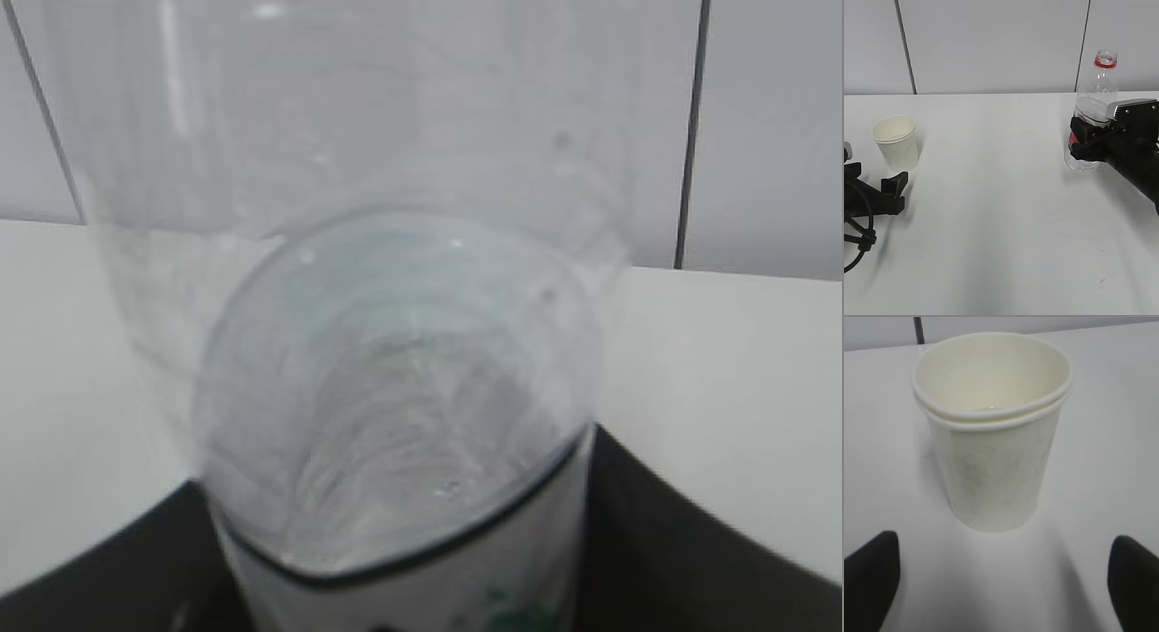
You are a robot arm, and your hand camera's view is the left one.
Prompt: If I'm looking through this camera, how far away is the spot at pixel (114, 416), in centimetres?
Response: 27.6

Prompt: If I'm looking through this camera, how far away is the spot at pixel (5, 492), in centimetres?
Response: 24.5

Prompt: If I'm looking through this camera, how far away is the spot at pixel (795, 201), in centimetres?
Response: 31.7

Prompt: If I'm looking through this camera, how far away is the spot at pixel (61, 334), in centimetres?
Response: 33.7

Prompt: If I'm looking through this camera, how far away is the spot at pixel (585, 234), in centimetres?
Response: 33.5

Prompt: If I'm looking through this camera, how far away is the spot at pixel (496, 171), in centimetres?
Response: 32.8

